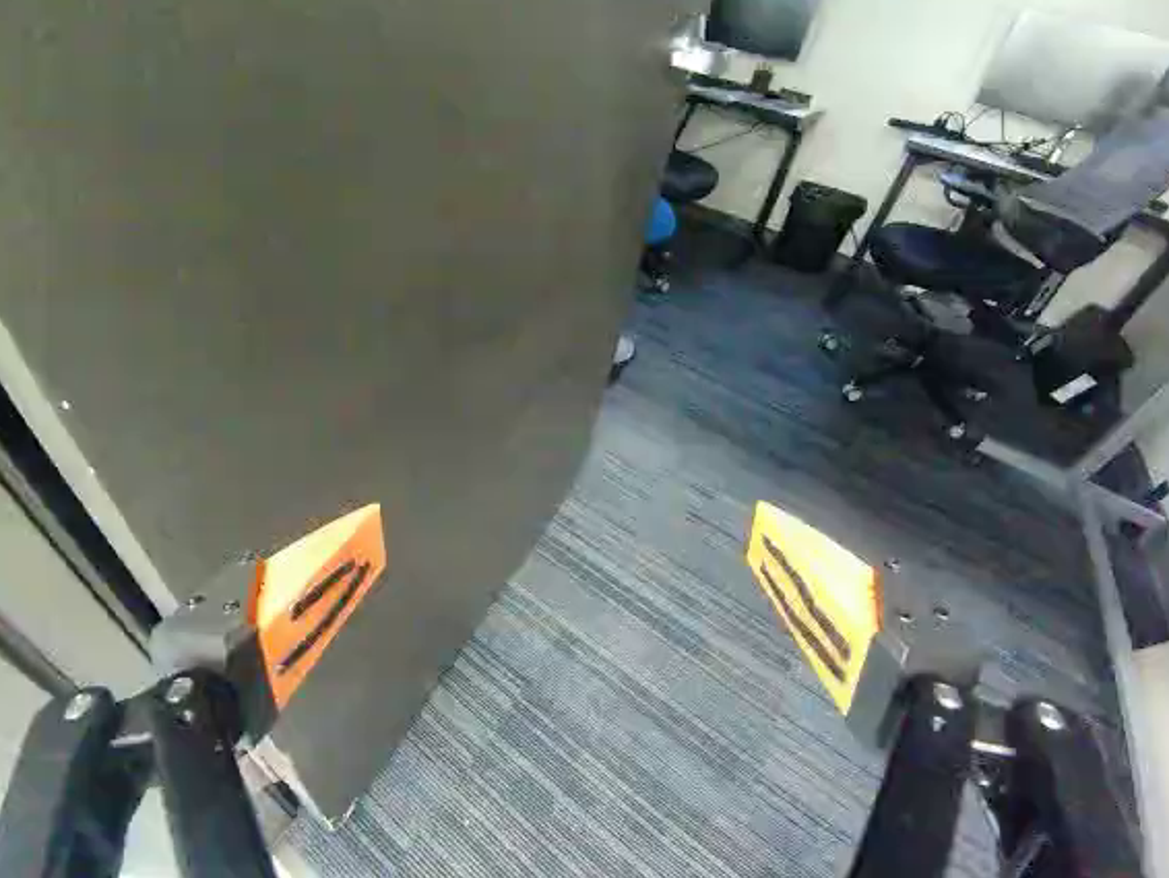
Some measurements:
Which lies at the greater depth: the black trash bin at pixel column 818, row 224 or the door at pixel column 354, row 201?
black trash bin
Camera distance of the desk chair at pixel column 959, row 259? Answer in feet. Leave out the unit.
5.2
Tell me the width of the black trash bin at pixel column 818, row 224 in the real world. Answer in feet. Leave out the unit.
1.1
